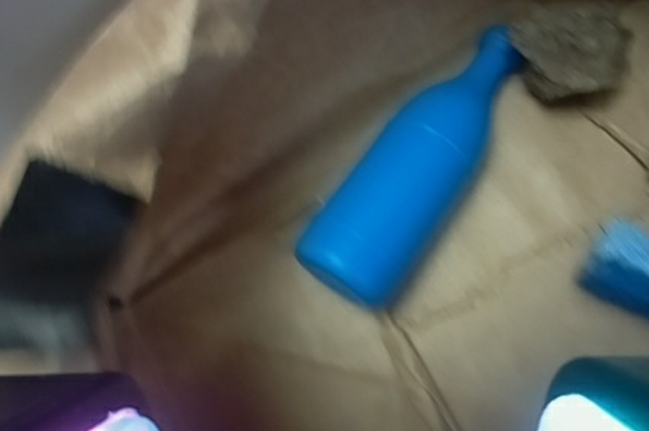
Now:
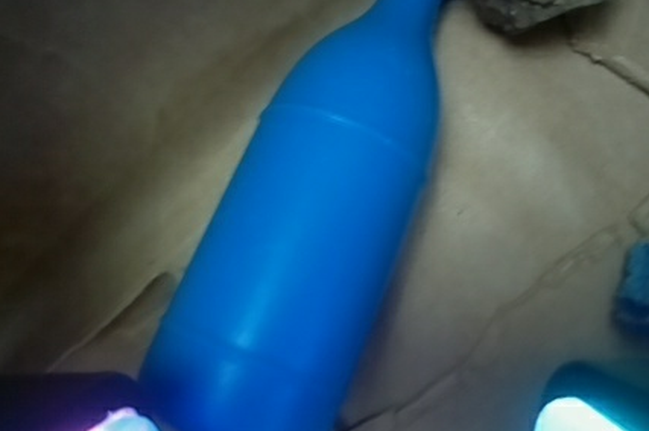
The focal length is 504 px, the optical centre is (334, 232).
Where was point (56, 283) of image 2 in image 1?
[241, 200]
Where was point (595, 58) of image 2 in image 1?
[598, 123]
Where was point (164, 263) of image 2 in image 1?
[307, 201]
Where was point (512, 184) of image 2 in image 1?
[529, 192]
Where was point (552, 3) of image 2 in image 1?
[567, 87]
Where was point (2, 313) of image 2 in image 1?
[206, 211]
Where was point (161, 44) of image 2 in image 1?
[335, 74]
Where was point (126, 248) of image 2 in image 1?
[286, 188]
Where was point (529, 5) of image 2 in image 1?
[554, 86]
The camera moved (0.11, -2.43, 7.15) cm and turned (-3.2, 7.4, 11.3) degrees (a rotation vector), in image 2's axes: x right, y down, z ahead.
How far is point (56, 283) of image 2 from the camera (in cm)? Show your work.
Same point in image 1: (241, 200)
Lens distortion: small
Corrected for the turn = (241, 200) rotated by (3.2, -7.4, -11.3) degrees = (164, 196)
Disparity in x = 164 − 56 = 108 px
Pixels from centre = 164 − 334 = -170 px
Depth = (focal length × move right − pixels from centre × move ahead) / disparity = (504 × 0.11 − (-170) × 7.15) / 108 = (55.44 − (-1215.5)) / 108 = 1270.94 / 108 = 11.8 cm
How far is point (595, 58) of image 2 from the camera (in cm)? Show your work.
Same point in image 1: (598, 123)
Lens distortion: too large to triangulate
Depth by eye ≈ 11.0 cm
